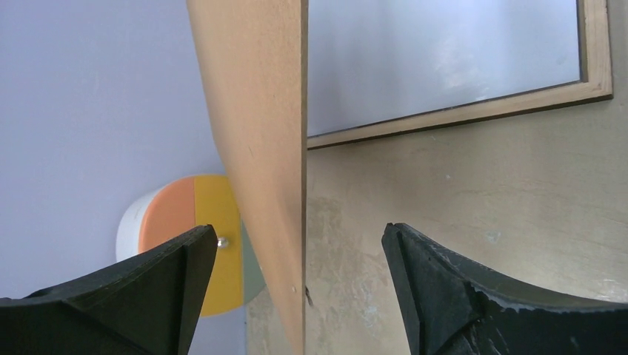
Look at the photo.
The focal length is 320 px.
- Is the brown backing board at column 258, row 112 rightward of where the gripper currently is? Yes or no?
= no
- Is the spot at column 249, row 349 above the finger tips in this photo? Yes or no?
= no
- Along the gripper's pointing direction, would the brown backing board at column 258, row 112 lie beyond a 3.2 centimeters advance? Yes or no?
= yes
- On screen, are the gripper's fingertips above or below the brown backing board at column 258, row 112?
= below
